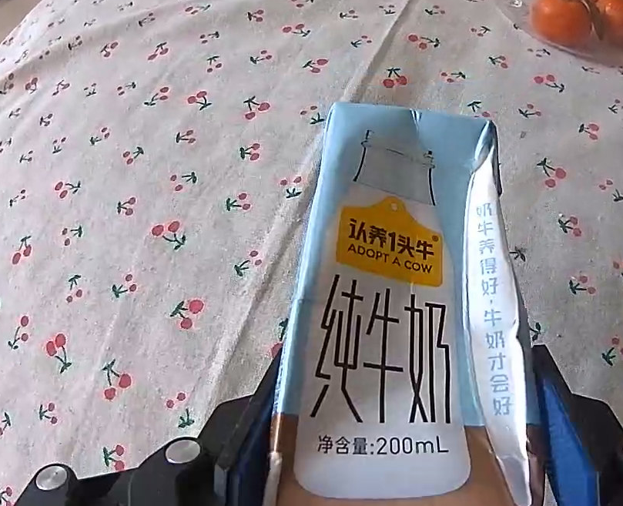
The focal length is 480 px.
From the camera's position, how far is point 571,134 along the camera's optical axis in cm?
21.8

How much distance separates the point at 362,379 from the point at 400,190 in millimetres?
49

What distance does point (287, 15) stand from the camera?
282mm

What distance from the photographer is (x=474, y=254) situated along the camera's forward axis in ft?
0.36

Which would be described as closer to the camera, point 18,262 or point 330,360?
point 330,360

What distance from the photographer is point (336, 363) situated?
0.10 m

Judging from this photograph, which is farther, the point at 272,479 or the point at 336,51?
the point at 336,51

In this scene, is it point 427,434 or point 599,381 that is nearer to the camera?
point 427,434

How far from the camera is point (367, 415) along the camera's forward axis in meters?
0.09

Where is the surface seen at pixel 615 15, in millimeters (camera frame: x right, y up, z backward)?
(183, 152, -225)

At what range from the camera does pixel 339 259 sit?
10.8cm

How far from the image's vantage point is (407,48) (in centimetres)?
25.7

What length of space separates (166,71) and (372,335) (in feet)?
0.78

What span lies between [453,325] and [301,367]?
0.117 feet

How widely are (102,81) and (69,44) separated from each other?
70 mm

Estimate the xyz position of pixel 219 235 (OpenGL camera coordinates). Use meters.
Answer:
(-0.041, 0.008, -0.208)

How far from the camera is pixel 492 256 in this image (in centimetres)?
10.7
